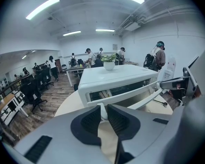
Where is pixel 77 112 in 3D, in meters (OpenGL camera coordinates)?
(-0.039, -0.049, -0.073)

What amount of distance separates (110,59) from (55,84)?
10.565 feet

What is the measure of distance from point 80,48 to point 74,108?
4.566 meters

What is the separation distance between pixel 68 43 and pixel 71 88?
3.784 metres

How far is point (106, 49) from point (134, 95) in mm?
4718

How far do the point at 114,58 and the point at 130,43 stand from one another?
13.548ft

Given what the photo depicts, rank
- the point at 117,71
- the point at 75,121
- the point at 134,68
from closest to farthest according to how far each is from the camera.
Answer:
1. the point at 75,121
2. the point at 117,71
3. the point at 134,68

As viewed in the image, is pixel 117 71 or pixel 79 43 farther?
pixel 79 43

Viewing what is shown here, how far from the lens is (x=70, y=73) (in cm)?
372.6

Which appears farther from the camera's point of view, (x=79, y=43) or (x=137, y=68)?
(x=79, y=43)

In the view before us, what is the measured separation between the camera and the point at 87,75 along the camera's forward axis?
0.662 ft

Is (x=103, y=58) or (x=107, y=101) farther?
(x=103, y=58)

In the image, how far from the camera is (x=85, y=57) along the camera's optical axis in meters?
3.970

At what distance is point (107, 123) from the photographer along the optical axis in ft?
0.868

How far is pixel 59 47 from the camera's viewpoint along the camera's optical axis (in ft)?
9.883

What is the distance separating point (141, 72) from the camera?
21.6cm

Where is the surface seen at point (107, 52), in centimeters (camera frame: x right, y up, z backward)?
(44.1, 254.1, -408.0)

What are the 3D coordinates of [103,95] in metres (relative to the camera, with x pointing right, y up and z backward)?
(0.006, -0.078, -0.289)

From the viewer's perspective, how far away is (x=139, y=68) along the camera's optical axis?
0.898ft

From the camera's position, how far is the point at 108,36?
135.74 inches

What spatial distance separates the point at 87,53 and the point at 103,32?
227.4cm

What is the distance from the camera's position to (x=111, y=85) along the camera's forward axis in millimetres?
151

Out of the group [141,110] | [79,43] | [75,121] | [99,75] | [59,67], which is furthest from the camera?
[59,67]
